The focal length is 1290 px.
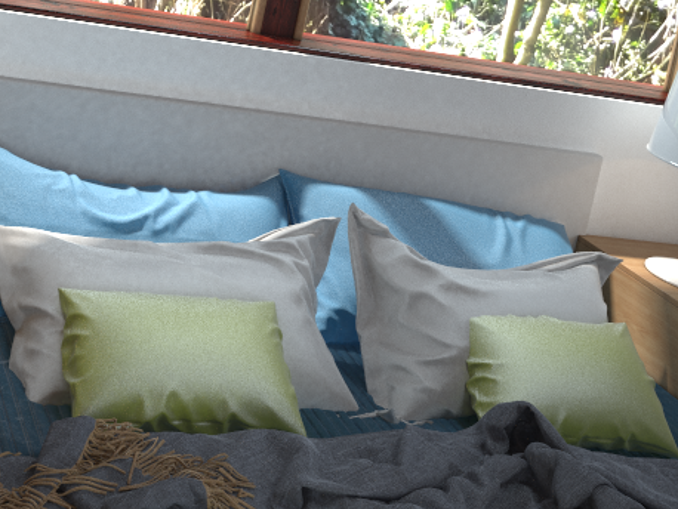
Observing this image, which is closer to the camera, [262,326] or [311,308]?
[262,326]

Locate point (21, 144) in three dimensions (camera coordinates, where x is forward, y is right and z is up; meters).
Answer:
(3.14, -0.77, 0.25)

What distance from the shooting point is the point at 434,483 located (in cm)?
245

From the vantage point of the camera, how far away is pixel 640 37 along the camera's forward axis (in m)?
3.94

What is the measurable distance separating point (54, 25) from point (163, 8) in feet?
1.14

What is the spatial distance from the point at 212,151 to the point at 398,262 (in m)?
0.58

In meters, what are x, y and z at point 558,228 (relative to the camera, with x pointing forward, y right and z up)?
(3.73, 0.59, 0.08)

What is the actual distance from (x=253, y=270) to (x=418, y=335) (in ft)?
1.30

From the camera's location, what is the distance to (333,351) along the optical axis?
322 cm

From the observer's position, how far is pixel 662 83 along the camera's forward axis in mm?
4029

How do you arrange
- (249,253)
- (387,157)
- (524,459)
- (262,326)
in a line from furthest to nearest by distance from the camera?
(387,157), (249,253), (262,326), (524,459)

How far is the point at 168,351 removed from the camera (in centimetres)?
261

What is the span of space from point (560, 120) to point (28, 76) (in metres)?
1.52

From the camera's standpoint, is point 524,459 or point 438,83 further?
point 438,83

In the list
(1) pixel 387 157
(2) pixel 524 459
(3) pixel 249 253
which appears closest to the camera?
(2) pixel 524 459

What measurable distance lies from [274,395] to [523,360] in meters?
0.61

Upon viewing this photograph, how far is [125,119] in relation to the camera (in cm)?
322

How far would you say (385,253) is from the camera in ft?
10.2

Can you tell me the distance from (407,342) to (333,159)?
2.07ft

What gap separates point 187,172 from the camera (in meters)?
3.34

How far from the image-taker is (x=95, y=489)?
7.48 ft

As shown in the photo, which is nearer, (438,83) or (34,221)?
(34,221)

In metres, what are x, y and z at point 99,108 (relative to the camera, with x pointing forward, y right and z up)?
(3.18, -0.58, 0.34)
